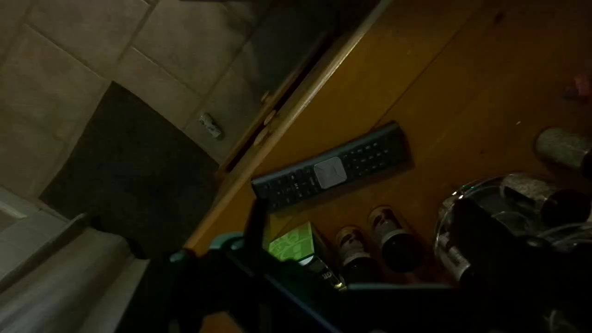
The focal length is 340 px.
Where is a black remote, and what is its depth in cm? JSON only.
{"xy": [329, 170], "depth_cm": 40.6}
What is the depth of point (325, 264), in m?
0.40
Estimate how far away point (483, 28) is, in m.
0.38
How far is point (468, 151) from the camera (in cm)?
43.0
